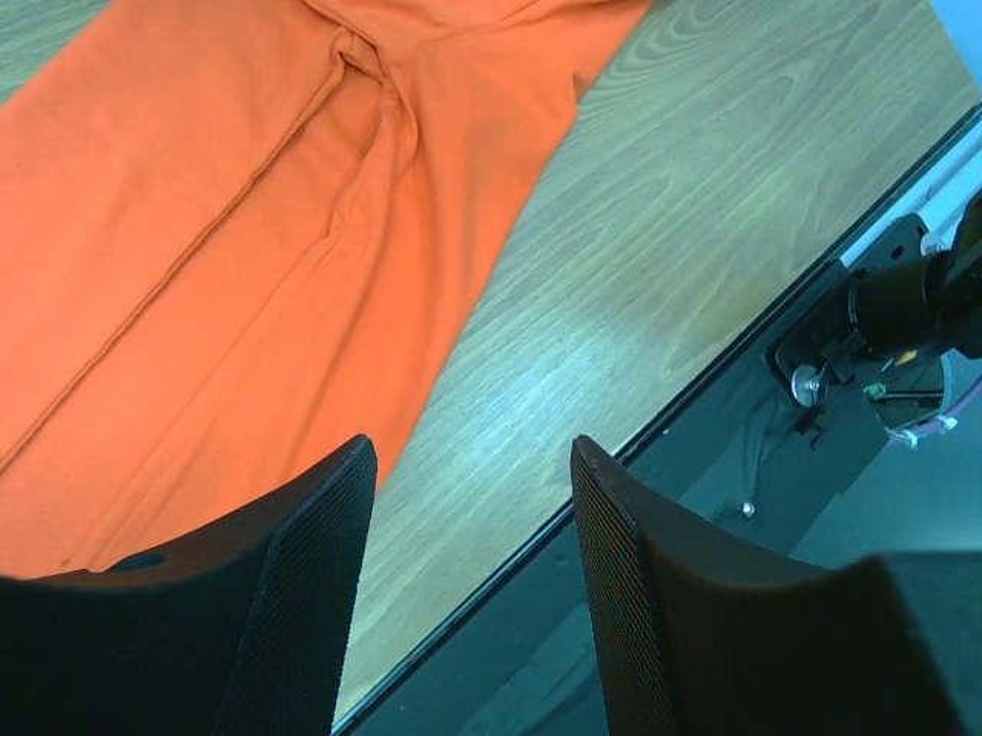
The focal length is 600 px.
In a straight line, how far is the orange t-shirt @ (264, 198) from the fingertips? Give it in millimeters. Roughly is fine. Leave out the unit.
216

